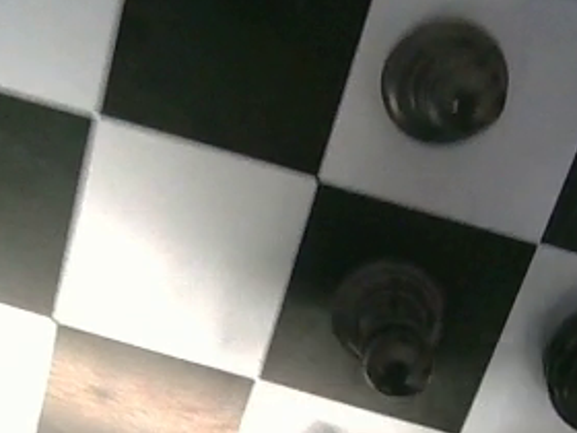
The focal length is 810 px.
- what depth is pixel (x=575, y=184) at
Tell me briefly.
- Around 0.110 meters.
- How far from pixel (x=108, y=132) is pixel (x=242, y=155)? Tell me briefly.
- Roughly 0.019 meters in a straight line.
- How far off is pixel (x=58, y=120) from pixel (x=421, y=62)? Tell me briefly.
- It comes to 0.050 meters.
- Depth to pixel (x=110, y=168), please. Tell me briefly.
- I'd say 0.113 meters.
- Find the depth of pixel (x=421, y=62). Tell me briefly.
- I'd estimate 0.098 meters.
